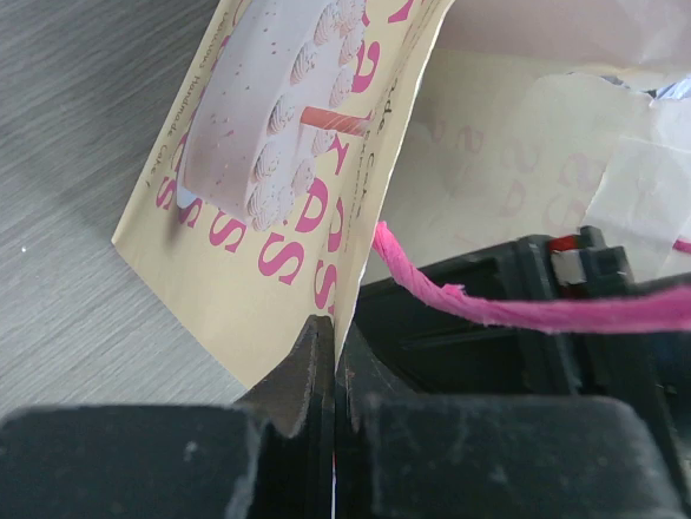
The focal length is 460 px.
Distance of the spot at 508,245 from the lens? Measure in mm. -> ~128 millimetres.
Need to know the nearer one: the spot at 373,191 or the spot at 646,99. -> The spot at 373,191.
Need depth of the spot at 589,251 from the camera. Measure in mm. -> ~127 millimetres.
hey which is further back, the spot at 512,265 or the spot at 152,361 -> The spot at 152,361.
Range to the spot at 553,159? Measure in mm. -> ~228 millimetres.
